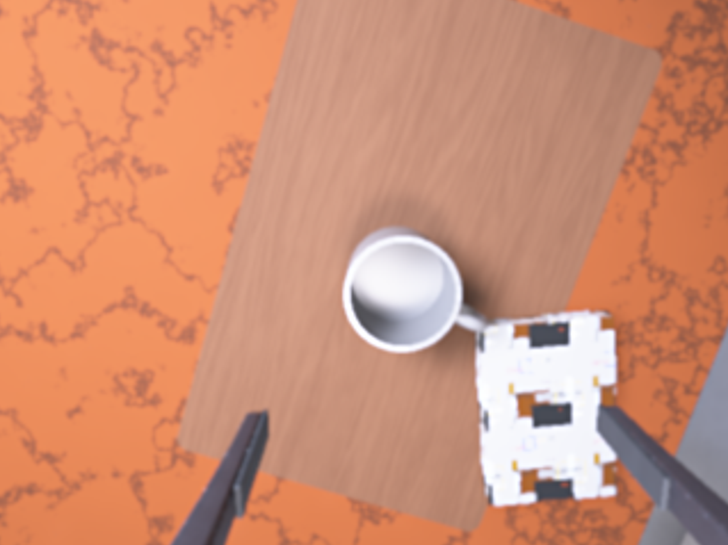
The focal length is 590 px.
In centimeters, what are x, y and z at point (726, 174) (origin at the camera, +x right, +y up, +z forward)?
(31.6, 8.5, 51.0)

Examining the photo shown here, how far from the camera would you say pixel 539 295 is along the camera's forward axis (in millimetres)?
529

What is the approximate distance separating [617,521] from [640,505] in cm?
2.7

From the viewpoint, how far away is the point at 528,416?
52.7 cm

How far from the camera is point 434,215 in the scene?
51.8 cm

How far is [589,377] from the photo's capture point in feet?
1.708

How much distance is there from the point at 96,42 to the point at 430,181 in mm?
301

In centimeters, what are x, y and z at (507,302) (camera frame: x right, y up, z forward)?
(13.1, -2.7, 53.0)

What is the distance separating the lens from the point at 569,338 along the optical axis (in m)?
0.515

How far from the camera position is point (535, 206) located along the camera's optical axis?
20.31 inches

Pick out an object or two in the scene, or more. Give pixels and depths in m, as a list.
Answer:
- book [546,407]: 0.526 m
- mug [405,290]: 0.525 m

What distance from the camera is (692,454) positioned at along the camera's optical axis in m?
1.547

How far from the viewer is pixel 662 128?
1.655ft
